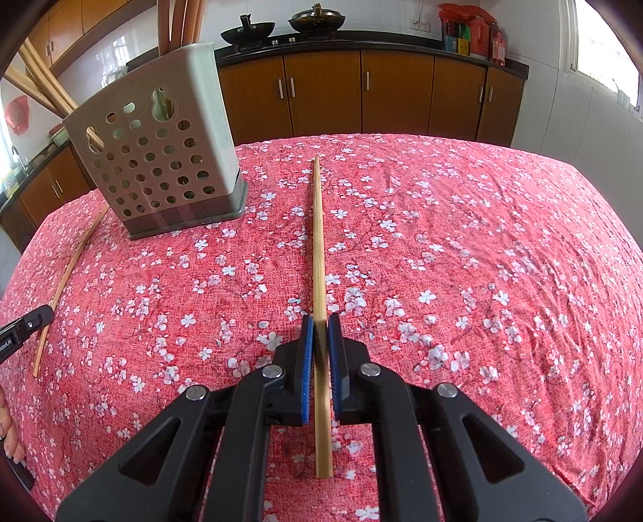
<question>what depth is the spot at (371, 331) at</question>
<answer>Looks like 12.9 cm.</answer>
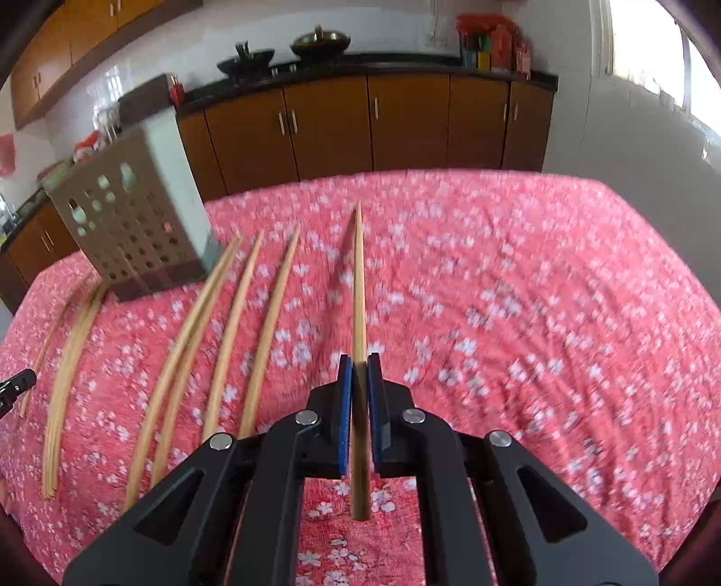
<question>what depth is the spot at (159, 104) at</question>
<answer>Looks like 111.5 cm.</answer>
